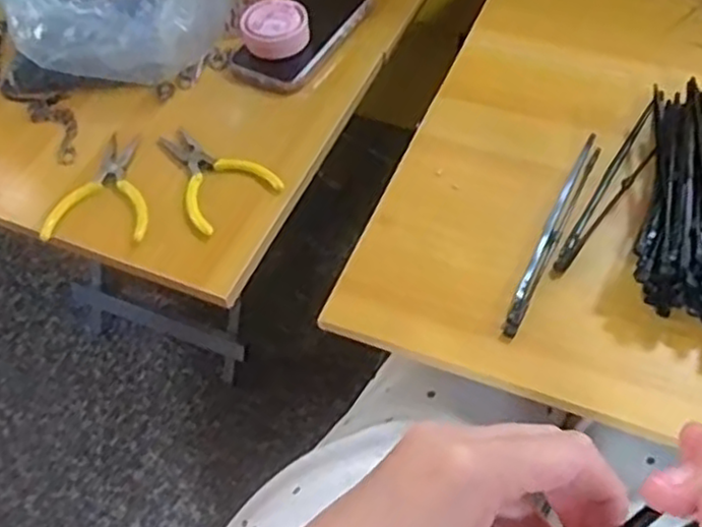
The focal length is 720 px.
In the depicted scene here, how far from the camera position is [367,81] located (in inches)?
25.58

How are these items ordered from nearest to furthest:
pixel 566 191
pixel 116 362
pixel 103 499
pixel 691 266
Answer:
pixel 691 266 < pixel 566 191 < pixel 103 499 < pixel 116 362

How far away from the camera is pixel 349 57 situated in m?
0.67

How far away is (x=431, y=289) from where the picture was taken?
483 millimetres

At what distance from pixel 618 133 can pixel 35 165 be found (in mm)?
477

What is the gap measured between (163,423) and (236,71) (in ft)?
1.78

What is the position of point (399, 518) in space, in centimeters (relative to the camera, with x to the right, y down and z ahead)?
(1.6, 8.2, 23.2)

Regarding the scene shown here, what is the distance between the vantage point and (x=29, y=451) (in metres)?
1.00

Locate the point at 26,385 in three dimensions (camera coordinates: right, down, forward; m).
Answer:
(-0.463, 0.174, 1.058)

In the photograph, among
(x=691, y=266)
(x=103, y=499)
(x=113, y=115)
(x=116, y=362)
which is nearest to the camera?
(x=691, y=266)

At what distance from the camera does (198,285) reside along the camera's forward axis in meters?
0.54

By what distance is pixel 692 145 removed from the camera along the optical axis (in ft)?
1.58

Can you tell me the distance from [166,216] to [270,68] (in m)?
0.18

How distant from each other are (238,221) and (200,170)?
0.06 m

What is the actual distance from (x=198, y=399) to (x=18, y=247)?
42.2 centimetres

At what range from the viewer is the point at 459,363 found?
17.67 inches

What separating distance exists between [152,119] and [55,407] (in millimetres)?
569

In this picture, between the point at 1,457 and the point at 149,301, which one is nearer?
the point at 1,457

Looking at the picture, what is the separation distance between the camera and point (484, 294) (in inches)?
18.70

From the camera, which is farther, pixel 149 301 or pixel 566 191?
pixel 149 301

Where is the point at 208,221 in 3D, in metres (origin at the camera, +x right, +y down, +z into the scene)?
(-0.111, -0.033, 0.573)

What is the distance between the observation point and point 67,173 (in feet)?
2.01
